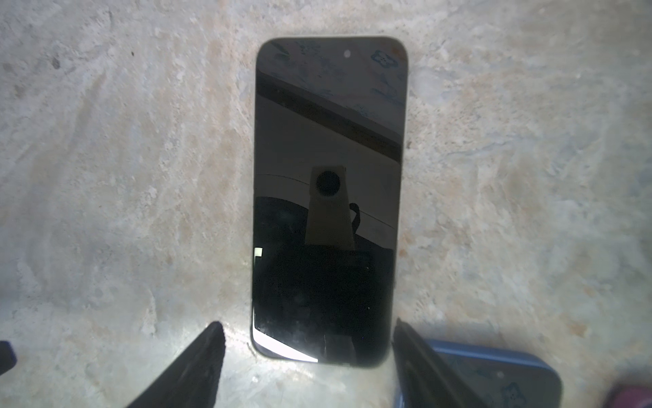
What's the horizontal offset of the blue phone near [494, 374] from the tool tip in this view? 8.8 cm to the right.
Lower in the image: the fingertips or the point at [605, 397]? The point at [605, 397].
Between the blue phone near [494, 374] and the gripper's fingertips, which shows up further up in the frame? The gripper's fingertips.
